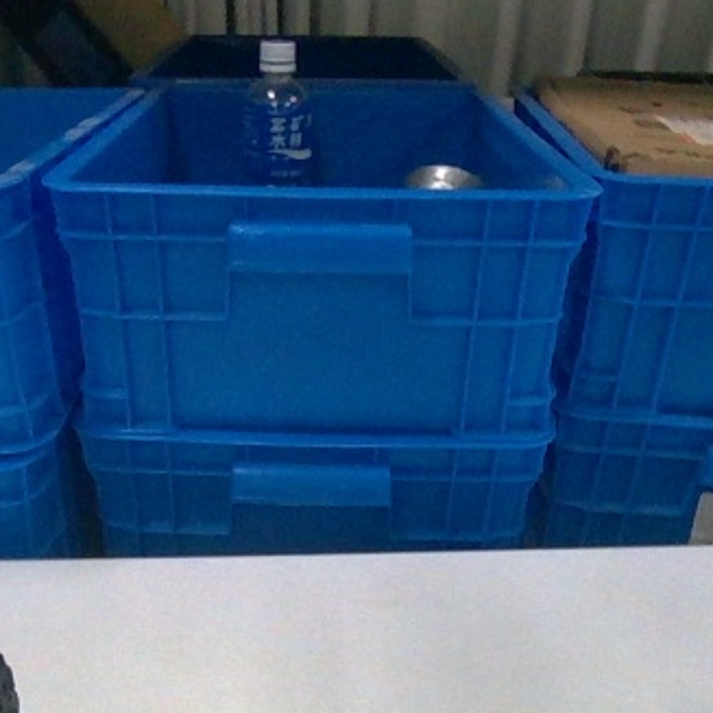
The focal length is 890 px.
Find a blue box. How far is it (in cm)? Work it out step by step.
Position in the image: (352, 304)
Edge pixels: (70, 258), (572, 258)
Apparent size = 572 − 70 = 502 px
Physical size ≈ 28.8 cm
Distance from the camera = focal length × physical size ÷ apparent size = 890 × 28.8 ÷ 502 = 51.1 cm
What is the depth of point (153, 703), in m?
0.436
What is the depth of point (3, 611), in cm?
49.7
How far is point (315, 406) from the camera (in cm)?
55.5
